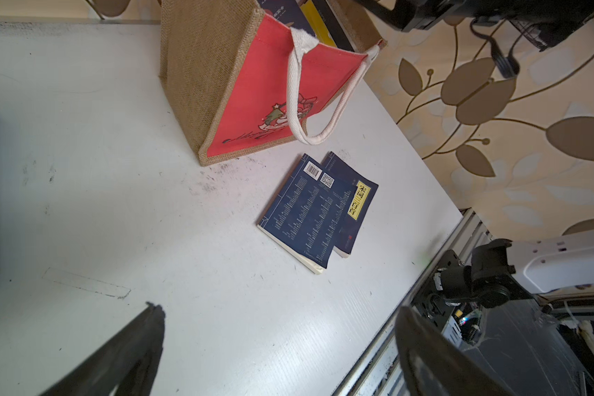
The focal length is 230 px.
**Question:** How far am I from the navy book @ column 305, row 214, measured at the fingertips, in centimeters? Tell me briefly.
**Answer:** Around 32.5 centimeters to the navy book @ column 305, row 214.

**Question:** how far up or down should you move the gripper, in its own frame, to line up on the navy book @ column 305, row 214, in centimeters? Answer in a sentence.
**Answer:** For the arm to point straight at the navy book @ column 305, row 214, its up/down shift in the gripper's own frame is 14.2 centimeters down.

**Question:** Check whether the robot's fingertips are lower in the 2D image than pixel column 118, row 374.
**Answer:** No.

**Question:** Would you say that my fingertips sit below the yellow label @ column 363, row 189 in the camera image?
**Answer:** Yes.

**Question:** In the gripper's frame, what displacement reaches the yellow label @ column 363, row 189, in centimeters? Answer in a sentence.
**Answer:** The hand-frame displacement from the fingertips to the yellow label @ column 363, row 189 is 18.0 centimeters to the right, 14.5 centimeters down and 38.4 centimeters forward.

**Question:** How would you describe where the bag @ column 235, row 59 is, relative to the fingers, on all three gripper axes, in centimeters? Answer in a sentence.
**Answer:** The fingertips need to go 4.7 centimeters to the left, 8.9 centimeters up and 21.5 centimeters forward.

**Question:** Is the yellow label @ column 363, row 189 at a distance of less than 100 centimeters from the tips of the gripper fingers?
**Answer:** yes

